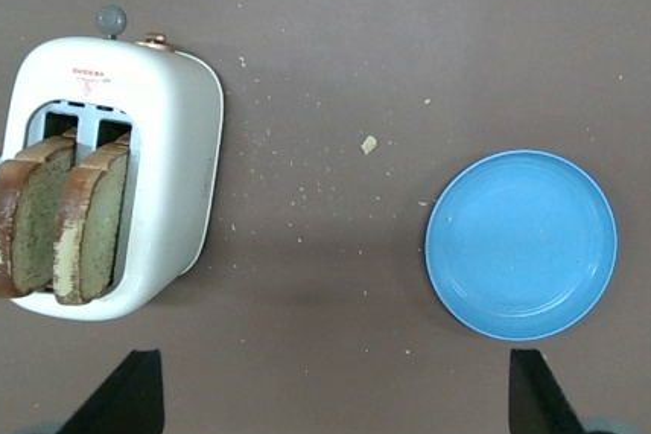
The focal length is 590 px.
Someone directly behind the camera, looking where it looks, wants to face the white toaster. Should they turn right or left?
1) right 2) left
2
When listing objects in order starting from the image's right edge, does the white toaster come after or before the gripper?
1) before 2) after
2
